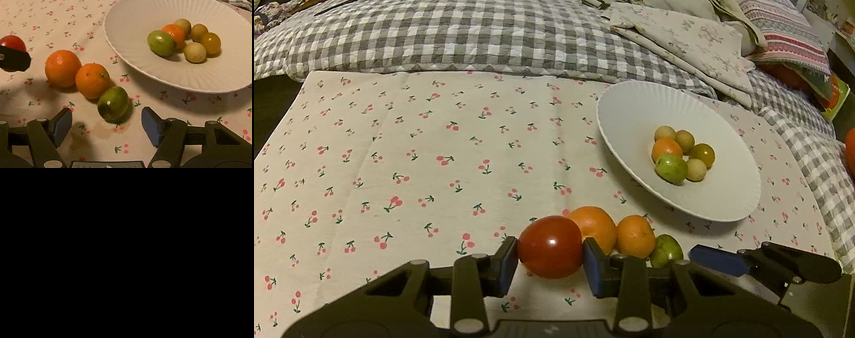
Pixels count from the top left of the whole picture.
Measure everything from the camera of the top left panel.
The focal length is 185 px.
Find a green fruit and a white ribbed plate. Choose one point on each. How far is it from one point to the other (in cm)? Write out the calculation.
Green fruit: at (113, 104), depth ≈ 16.4 cm
White ribbed plate: at (231, 78), depth ≈ 15.8 cm
Offset in the image plane ≈ 12.3 cm
Depth offset = 16.4 - 15.8 = 0.6 cm
Distance = √(offset in the image plane² + depth offset²) = √(12.3² + 0.6²) = 12.3 cm
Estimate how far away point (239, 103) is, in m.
0.166
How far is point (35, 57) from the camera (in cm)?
24.8
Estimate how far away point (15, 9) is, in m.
0.385
